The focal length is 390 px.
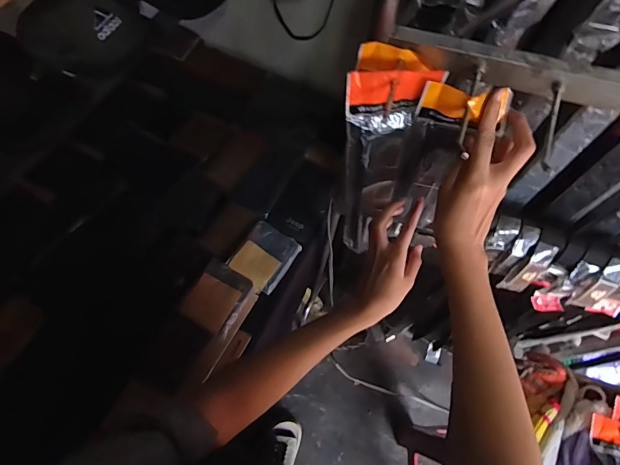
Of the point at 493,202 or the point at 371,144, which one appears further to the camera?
the point at 371,144

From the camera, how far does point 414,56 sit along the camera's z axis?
35.9 cm

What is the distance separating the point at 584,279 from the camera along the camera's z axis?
1.965 ft

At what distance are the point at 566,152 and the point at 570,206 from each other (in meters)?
0.113

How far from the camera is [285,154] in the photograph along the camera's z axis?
87.0 cm

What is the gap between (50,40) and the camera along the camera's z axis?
25.50 inches

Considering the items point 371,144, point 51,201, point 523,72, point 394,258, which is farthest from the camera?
point 51,201

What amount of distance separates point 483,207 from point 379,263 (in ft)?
0.515

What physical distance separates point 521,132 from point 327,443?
117.5 cm

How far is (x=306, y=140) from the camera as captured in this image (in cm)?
89.7

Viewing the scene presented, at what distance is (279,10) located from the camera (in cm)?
85.5

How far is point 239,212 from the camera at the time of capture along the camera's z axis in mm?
819

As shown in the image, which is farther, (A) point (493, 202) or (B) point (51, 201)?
(B) point (51, 201)

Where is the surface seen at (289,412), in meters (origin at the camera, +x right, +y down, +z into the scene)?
(-0.066, 0.575, 1.254)

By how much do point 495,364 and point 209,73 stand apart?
3.301ft

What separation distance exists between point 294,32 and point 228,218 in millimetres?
448

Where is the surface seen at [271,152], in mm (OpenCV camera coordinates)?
(-87, -178, 875)

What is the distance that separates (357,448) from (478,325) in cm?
106.7

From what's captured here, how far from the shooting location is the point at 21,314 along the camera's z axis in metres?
0.668

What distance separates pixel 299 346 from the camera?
459 millimetres

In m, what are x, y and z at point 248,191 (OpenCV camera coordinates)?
(-0.131, -0.088, 0.844)

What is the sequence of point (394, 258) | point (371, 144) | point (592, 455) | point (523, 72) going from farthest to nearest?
point (592, 455) → point (394, 258) → point (371, 144) → point (523, 72)
